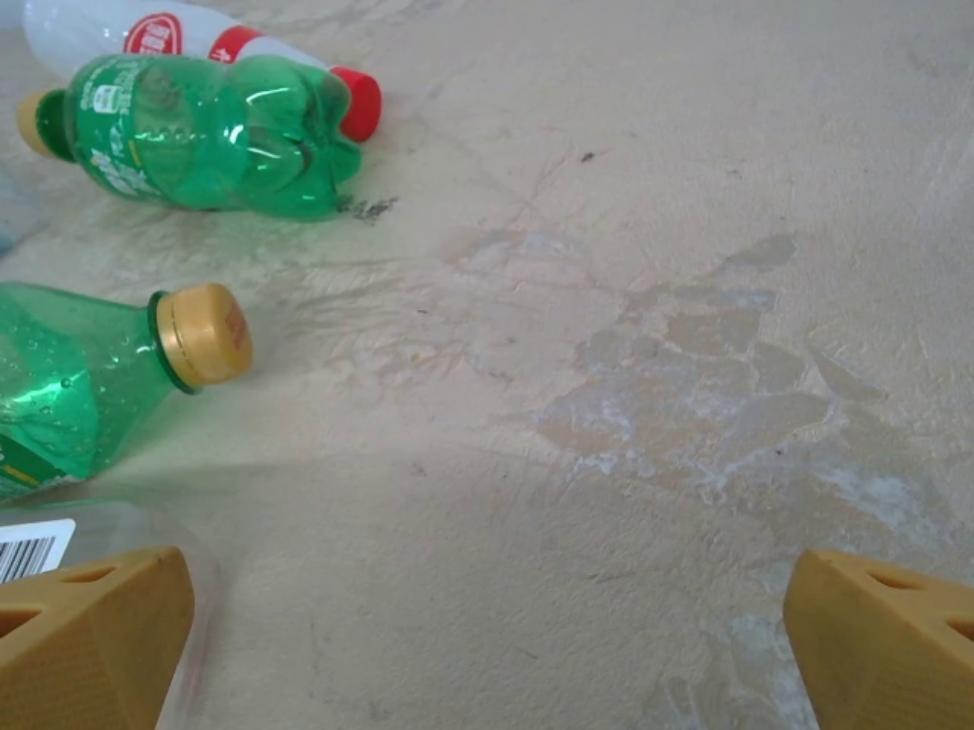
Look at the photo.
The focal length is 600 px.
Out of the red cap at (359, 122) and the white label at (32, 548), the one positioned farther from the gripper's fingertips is the red cap.
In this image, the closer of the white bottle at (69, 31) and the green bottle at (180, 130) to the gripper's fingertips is the green bottle.
